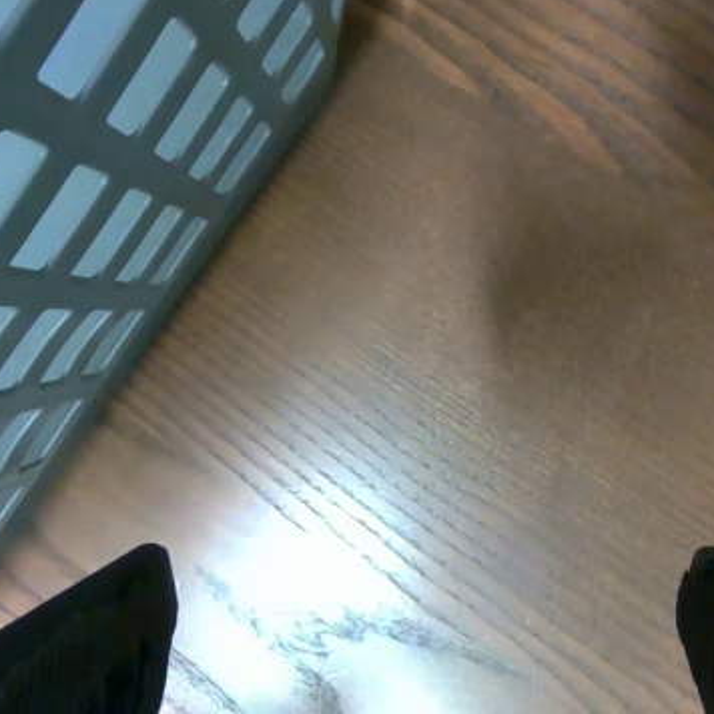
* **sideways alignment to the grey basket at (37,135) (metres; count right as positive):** -0.070
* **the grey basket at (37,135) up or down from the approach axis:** up
